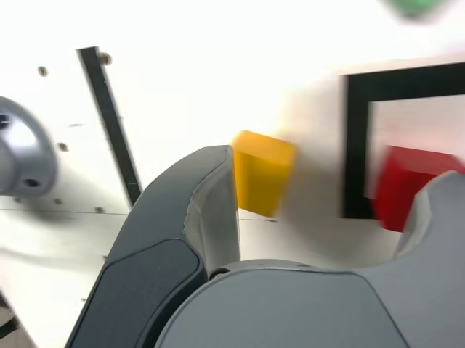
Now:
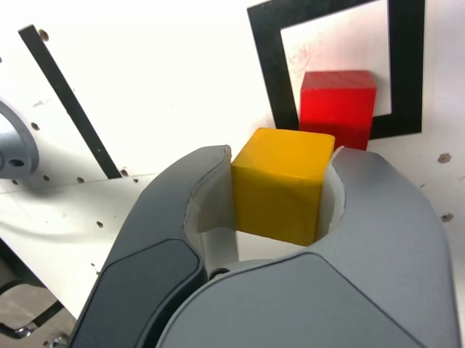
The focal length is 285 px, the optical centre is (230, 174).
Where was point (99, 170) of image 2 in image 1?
[124, 204]
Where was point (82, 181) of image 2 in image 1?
[101, 212]
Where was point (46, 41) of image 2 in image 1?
[105, 65]
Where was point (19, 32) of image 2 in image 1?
[78, 50]
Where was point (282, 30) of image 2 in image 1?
[371, 103]
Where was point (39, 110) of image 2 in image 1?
[74, 131]
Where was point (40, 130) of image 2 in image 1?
[68, 151]
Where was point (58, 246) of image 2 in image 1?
[48, 274]
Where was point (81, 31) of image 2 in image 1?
[150, 62]
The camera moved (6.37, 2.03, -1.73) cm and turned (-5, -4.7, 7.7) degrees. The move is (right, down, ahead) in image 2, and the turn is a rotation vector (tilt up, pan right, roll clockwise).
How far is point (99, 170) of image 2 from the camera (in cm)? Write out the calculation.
Match in image 1: (124, 204)
Lens distortion: small
Corrected for the turn = (124, 204) rotated by (5, 4.7, -7.7) degrees = (154, 191)
Shift in x = 154 - 99 = 55 px
Pixels from centre = 154 - 230 = -76 px
Depth = (focal length × move right - pixels from centre × move ahead) / shift = (285 × 6.37 - (-76) × (-1.73)) / 55 = (1815.45 - 131.48) / 55 = 1683.97 / 55 = 30.6 cm
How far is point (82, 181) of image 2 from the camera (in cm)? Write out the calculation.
Match in image 1: (101, 212)
Lens distortion: small
Corrected for the turn = (101, 212) rotated by (5, 4.7, -7.7) degrees = (134, 201)
Shift in x = 134 - 82 = 52 px
Pixels from centre = 134 - 230 = -96 px
Depth = (focal length × move right - pixels from centre × move ahead) / shift = (285 × 6.37 - (-96) × (-1.73)) / 52 = (1815.45 - 166.08) / 52 = 1649.37 / 52 = 31.7 cm
